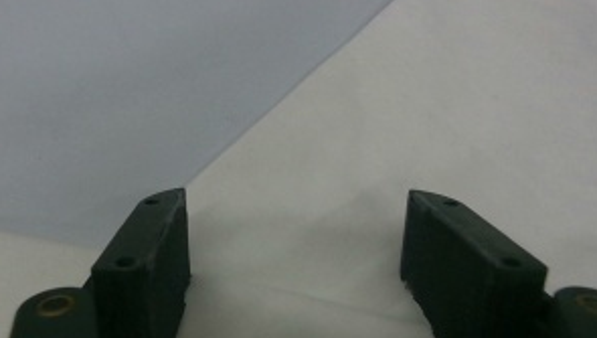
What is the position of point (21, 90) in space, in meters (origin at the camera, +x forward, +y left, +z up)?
(0.124, 0.082, 0.024)

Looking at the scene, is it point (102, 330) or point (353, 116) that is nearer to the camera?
point (102, 330)

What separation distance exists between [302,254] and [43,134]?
80 millimetres

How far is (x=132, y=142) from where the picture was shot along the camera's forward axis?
12.1 cm

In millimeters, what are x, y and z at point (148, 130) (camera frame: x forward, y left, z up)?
(123, 43, 11)

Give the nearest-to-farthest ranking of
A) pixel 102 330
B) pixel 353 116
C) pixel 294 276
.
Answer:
pixel 102 330
pixel 294 276
pixel 353 116

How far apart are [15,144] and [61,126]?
1.4 cm

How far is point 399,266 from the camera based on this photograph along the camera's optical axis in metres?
0.113

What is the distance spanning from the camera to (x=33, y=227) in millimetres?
108

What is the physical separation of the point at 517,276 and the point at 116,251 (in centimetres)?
6.1

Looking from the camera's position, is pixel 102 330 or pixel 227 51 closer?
pixel 102 330

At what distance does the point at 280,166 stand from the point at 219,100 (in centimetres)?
2.8

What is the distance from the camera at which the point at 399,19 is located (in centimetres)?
14.6

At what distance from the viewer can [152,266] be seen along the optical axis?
0.209 feet

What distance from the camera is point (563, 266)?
117mm

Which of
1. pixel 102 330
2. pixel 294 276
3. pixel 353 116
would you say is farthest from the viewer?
pixel 353 116

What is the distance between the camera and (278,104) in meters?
0.130

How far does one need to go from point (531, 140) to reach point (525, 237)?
0.098 ft

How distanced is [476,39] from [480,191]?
0.170 ft

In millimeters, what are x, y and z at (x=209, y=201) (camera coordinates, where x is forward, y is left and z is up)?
(116, 24, -9)

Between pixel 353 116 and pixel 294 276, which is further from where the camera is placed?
pixel 353 116

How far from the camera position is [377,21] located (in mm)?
145

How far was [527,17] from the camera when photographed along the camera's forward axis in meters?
0.151
